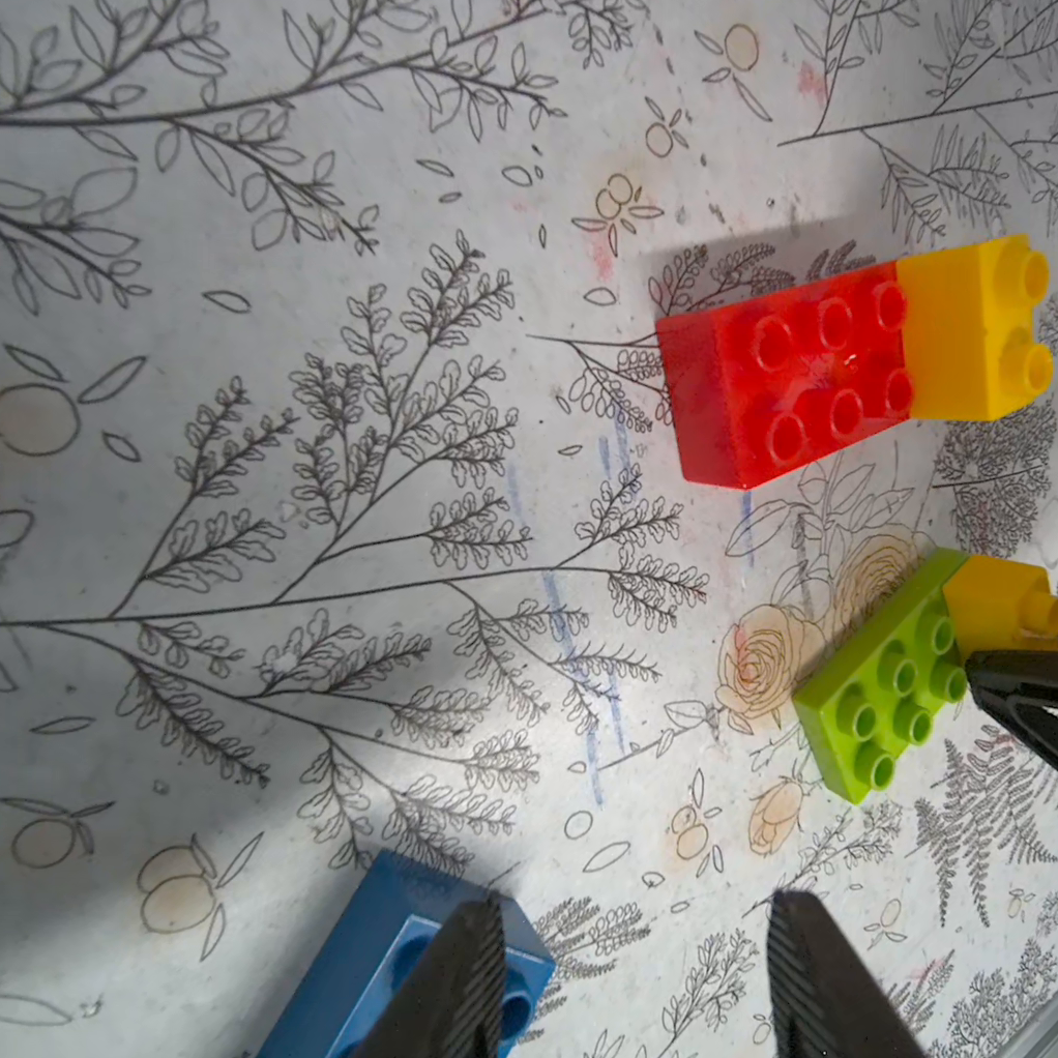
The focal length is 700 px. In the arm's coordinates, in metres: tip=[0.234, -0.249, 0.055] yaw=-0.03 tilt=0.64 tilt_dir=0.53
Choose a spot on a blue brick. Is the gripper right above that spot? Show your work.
Blue brick: pixel (403, 902)
Going straight down, the gripper lands at: (499, 781)
Gap right in the picture ≈ -0.022 m
Gap up in the picture ≈ -0.007 m
Picture right, in the arm's axes = (cos(yaw), sin(yaw)) = (cos(-0.03), sin(-0.03)) = (1.000, -0.030)
Picture up, in the arm's axes = (-sin(yaw), cos(yaw)) = (0.030, 1.000)
Move = gap right * picture right + gap up * picture up = -0.022 * (1.000, -0.030) + (-0.007) * (0.030, 1.000) = (-0.022, -0.006) m
Target = tip + move = (0.234, -0.249) + (-0.022, -0.006) = (0.212, -0.255) m
Distance to move = sqrt((-0.022)^2 + (-0.006)^2) = 0.023 m
Lined up (within 0.02 m)? 0.023 >= 0.02, so no
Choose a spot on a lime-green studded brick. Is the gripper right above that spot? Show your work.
Lime-green studded brick: pixel (886, 682)
Going straight down, the gripper lands at: (499, 781)
Gap right in the picture ≈ 0.098 m
Gap up in the picture ≈ 0.003 m
Picture right, in the arm's axes = (cos(yaw), sin(yaw)) = (cos(-0.03), sin(-0.03)) = (1.000, -0.030)
Picture up, in the arm's axes = (-sin(yaw), cos(yaw)) = (0.030, 1.000)
Move = gap right * picture right + gap up * picture up = 0.098 * (1.000, -0.030) + 0.003 * (0.030, 1.000) = (0.098, 0.000) m
Target = tip + move = (0.234, -0.249) + (0.098, 0.000) = (0.332, -0.249) m
Distance to move = sqrt(0.098^2 + 0.000^2) = 0.098 m
Lined up (within 0.02 m)? 0.098 >= 0.02, so no
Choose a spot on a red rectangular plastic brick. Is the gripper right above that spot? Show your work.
Red rectangular plastic brick: pixel (783, 372)
Going straight down, the gripper lands at: (499, 781)
Gap right in the picture ≈ 0.051 m
Gap up in the picture ≈ 0.073 m
Picture right, in the arm's axes = (cos(yaw), sin(yaw)) = (cos(-0.03), sin(-0.03)) = (1.000, -0.030)
Picture up, in the arm's axes = (-sin(yaw), cos(yaw)) = (0.030, 1.000)
Move = gap right * picture right + gap up * picture up = 0.051 * (1.000, -0.030) + 0.073 * (0.030, 1.000) = (0.053, 0.071) m
Target = tip + move = (0.234, -0.249) + (0.053, 0.071) = (0.287, -0.178) m
Distance to move = sqrt(0.053^2 + 0.071^2) = 0.089 m
Lined up (within 0.02 m)? 0.089 >= 0.02, so no
